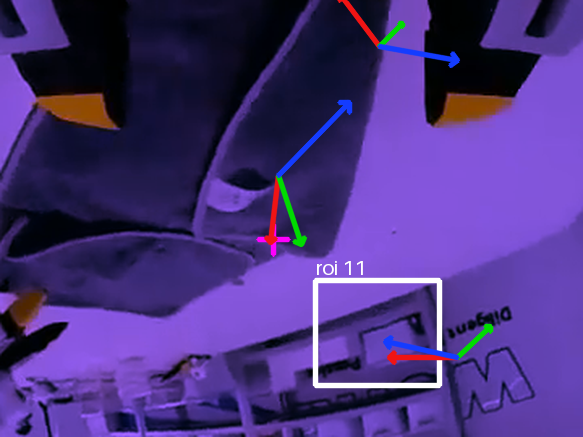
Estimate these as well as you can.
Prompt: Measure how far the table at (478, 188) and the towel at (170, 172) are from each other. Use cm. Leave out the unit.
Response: 36.8

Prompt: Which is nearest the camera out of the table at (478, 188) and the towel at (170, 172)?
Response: towel

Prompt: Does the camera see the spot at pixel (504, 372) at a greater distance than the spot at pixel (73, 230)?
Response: Yes

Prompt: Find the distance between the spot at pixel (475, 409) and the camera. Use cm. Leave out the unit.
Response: 203.9

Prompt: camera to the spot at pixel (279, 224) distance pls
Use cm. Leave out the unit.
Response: 33.0

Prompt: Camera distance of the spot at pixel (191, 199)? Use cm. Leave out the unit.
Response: 27.7

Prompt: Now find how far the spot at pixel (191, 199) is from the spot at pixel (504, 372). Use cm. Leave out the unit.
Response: 267.4

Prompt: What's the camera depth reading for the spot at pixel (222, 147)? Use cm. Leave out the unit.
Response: 22.7

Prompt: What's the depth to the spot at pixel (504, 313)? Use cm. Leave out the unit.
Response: 215.1

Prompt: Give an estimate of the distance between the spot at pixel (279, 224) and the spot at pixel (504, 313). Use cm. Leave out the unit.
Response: 252.4

